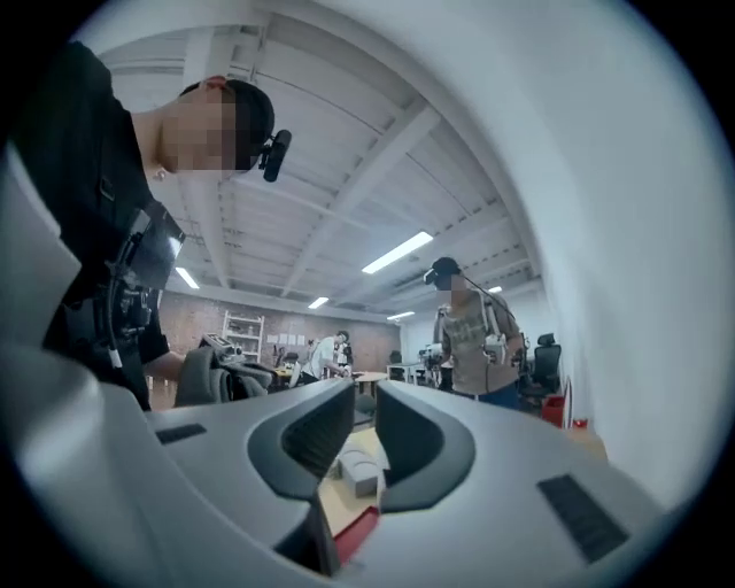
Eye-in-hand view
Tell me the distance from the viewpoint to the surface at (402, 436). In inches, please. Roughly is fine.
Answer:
~3 inches
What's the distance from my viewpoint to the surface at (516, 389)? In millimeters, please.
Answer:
~724 millimeters
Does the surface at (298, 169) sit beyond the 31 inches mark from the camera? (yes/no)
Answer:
yes
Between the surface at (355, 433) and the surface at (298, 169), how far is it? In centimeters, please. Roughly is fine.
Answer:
~236 centimeters
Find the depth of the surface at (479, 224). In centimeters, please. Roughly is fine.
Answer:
~214 centimeters
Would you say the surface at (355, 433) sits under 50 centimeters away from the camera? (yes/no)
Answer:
no
